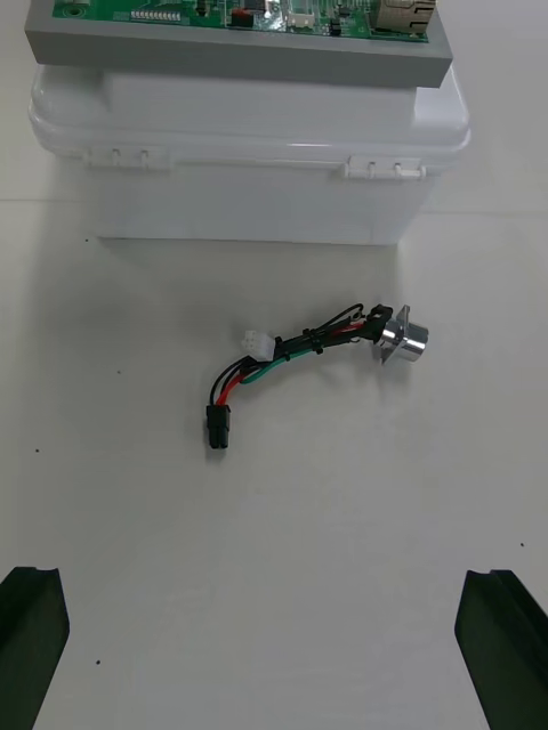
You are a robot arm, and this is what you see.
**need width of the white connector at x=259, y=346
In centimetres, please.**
Approximately 2.2 cm

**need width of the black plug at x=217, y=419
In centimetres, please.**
Approximately 1.3 cm

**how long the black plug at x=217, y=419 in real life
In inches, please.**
Approximately 1.1 in

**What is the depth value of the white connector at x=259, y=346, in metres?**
Approximately 0.282 m

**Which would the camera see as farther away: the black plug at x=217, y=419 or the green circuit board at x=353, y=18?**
The black plug

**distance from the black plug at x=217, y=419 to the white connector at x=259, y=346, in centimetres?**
Approximately 5.3 cm

